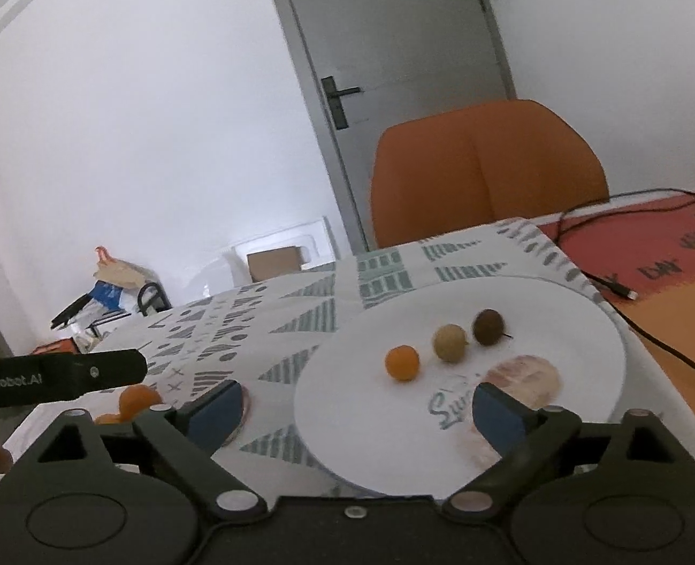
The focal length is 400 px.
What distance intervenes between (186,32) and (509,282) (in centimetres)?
181.9

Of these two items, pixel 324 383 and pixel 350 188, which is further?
pixel 350 188

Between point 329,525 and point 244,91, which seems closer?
point 329,525

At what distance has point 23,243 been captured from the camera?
6.067ft

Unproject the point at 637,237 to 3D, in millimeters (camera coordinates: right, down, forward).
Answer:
(333, -54, 371)

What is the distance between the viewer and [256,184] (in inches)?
67.32

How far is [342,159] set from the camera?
1646 millimetres

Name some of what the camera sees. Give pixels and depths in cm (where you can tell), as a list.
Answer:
- black cable (664, 344)
- dark brown fruit (488, 327): 27.4 cm
- red mat (693, 280): 26.7 cm
- tan round fruit (450, 342): 27.0 cm
- small orange fruit (402, 362): 26.9 cm
- white plate (557, 311): 24.8 cm

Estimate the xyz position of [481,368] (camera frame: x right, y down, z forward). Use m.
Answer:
(0.092, 0.060, 0.262)

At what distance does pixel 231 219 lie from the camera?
5.830 ft

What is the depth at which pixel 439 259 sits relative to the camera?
448 mm

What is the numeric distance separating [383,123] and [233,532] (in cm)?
169.3

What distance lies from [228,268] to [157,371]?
1339mm

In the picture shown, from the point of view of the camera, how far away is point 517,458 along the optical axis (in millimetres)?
67

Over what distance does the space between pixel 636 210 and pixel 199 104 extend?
1.704m

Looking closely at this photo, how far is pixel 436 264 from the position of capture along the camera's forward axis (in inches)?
17.33

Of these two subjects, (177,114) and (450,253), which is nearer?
(450,253)

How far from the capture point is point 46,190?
1.725m
